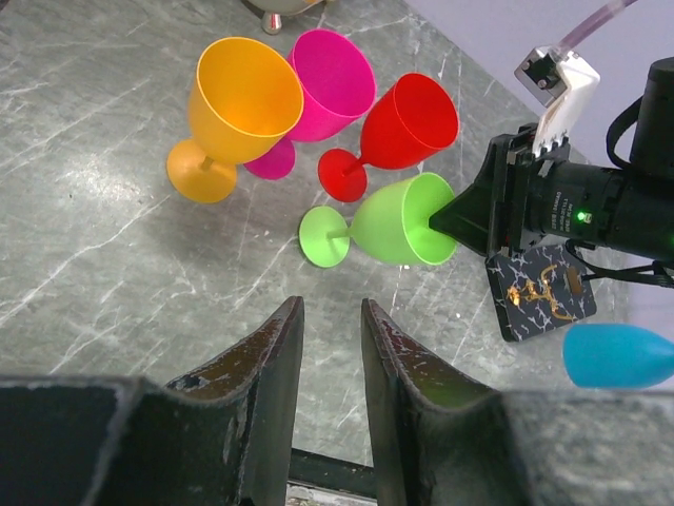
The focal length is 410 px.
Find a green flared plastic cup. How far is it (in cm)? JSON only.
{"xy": [390, 229], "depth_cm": 36.0}
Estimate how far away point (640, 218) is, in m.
0.265
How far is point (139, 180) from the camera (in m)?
0.413
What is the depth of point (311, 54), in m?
0.378
